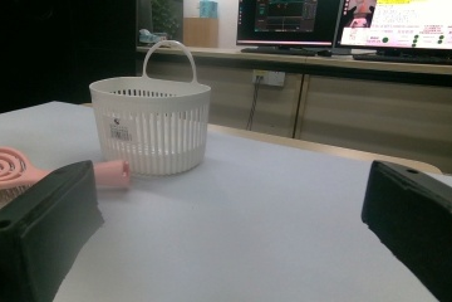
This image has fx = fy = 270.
true width of the basket:
14.4 cm
